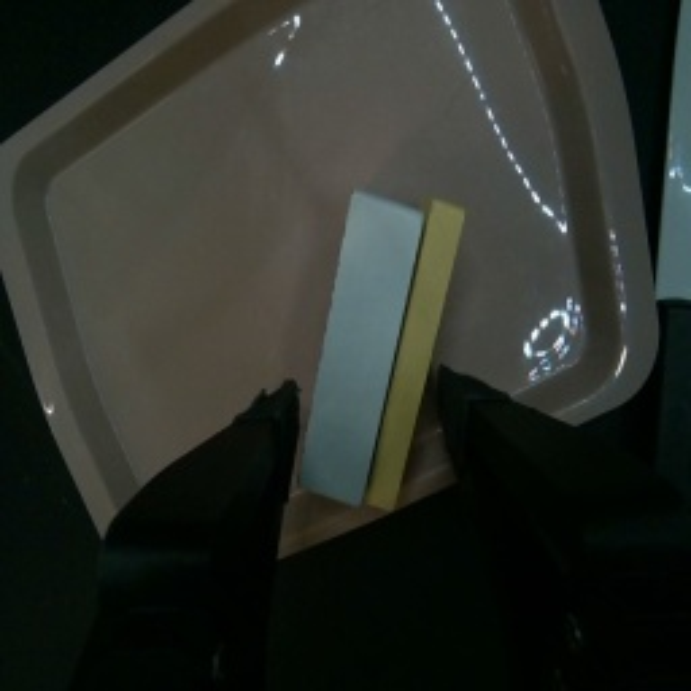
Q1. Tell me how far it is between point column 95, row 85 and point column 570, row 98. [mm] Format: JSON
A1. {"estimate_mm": 161}

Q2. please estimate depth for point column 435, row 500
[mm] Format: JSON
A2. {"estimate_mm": 158}

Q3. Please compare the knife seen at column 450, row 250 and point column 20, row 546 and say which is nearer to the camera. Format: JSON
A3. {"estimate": null}

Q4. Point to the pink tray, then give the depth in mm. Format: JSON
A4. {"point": [190, 190], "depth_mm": 158}

